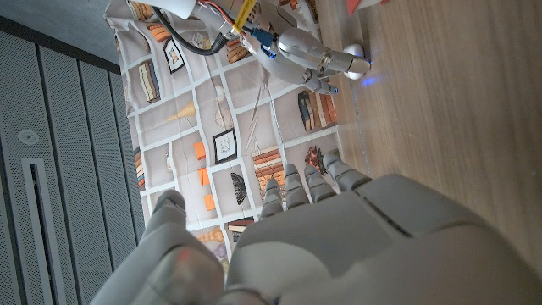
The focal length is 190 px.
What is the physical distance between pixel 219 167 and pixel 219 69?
0.335m

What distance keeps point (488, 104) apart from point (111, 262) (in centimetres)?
177.8

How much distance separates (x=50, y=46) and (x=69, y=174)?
73.8 cm

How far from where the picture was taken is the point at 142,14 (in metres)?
0.829

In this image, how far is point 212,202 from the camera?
2.399 ft

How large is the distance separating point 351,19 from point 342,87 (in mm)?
163

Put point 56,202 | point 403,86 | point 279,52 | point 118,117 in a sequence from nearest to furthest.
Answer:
point 403,86 → point 279,52 → point 56,202 → point 118,117

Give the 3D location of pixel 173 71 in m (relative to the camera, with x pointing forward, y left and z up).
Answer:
(0.786, 0.390, 0.329)

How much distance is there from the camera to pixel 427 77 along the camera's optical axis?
145 mm

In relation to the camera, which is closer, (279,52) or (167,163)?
(279,52)

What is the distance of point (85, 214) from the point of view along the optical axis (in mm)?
1182

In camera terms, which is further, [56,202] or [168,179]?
[56,202]

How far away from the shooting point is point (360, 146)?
1.259ft

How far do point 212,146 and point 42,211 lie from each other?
106.5 cm

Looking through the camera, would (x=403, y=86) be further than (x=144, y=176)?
No

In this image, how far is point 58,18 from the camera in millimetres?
1066

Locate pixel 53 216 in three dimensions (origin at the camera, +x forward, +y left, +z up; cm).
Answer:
(104.2, 117.8, -30.0)

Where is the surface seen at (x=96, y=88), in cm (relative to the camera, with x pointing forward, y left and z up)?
(138.1, 125.1, 46.4)

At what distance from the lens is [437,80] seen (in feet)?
0.443

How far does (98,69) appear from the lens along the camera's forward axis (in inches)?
56.23

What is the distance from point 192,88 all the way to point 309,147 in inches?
19.77

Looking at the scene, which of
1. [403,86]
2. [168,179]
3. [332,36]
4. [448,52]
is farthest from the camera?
[168,179]

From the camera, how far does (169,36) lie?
752mm
